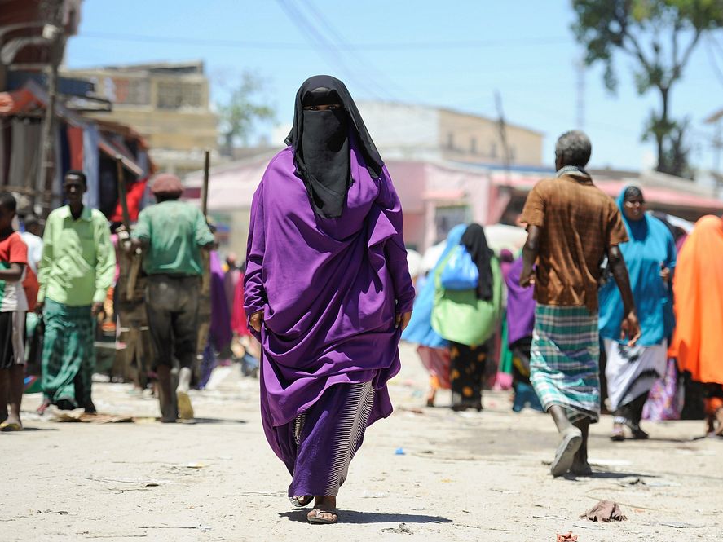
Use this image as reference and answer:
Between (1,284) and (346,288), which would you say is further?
(1,284)

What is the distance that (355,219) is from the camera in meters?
5.06

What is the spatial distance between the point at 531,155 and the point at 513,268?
6305cm

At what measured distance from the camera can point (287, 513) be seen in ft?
16.7

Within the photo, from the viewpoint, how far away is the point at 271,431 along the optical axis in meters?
5.14

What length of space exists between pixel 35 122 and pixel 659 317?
11358 millimetres

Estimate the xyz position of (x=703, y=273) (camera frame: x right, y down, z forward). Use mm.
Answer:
(2998, 21, 10122)

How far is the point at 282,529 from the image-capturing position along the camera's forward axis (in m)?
4.68

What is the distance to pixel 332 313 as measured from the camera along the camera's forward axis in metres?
4.99

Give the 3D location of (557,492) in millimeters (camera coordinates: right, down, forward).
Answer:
(1065, 1207, 6289)

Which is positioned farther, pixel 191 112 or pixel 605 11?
pixel 191 112

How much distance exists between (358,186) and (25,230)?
7423 mm

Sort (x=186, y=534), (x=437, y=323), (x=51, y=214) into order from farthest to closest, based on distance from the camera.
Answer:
1. (x=437, y=323)
2. (x=51, y=214)
3. (x=186, y=534)

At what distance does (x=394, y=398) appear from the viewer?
13722 mm

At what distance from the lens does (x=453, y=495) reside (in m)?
5.98

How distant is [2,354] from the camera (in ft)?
26.6

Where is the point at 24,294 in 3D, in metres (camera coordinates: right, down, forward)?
(-2.47, 0.17, 8.44)

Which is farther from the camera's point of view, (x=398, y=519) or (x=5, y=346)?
(x=5, y=346)

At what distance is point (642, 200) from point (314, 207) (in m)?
4.75

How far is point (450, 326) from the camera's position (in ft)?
39.2

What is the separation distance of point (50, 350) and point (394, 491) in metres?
4.12

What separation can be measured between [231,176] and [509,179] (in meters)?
11.1

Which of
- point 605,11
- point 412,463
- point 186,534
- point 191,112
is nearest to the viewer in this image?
point 186,534
